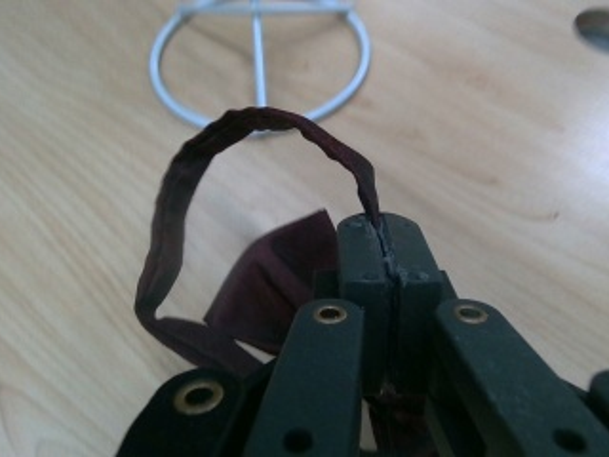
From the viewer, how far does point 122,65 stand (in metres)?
0.270

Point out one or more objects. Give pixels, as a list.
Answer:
- dark red strap (176, 202)

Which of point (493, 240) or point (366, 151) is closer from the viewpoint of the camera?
point (493, 240)

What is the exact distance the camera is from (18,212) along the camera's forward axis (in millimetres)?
222

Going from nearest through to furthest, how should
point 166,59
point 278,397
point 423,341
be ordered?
point 278,397
point 423,341
point 166,59

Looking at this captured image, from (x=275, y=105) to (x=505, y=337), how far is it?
210mm

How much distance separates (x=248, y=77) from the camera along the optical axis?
0.260m

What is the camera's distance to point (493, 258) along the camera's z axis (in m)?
0.192

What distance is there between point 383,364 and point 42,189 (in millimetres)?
216

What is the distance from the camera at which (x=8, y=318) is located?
19.5cm

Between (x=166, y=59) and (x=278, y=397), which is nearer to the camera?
(x=278, y=397)

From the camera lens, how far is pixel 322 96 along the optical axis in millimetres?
249

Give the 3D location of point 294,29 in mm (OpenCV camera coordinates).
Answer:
(-7, -134, 279)

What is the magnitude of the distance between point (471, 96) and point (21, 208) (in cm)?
25.5

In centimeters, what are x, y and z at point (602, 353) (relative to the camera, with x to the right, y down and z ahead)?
(12.9, 5.4, 16.7)

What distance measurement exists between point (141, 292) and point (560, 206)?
0.208m

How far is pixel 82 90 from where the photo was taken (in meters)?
0.261

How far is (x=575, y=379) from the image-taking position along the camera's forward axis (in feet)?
0.537
